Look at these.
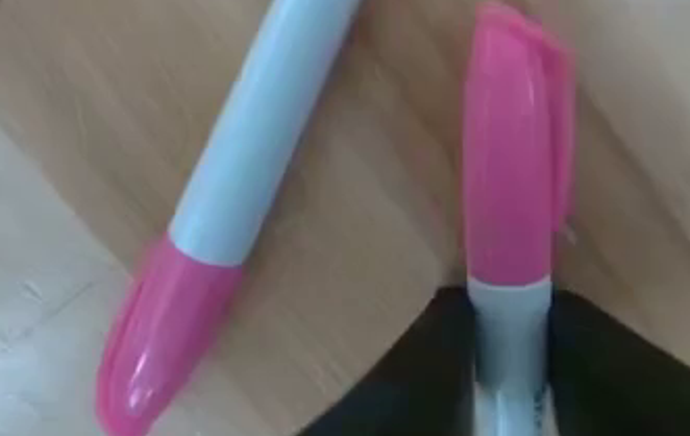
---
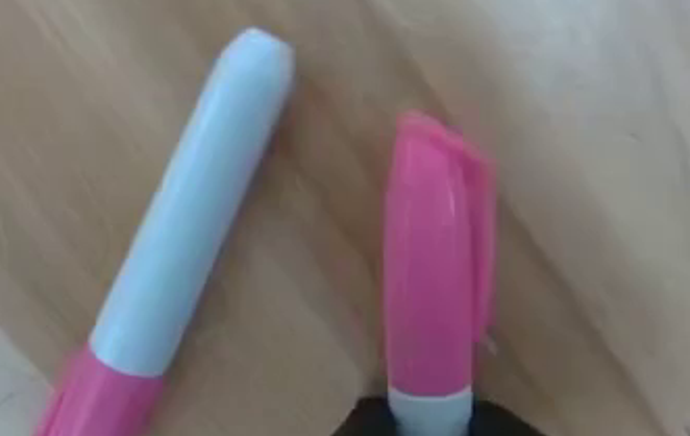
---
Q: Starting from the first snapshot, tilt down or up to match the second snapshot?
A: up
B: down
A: A
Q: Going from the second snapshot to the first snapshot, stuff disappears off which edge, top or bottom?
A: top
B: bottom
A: A
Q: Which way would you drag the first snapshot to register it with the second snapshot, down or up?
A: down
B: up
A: A
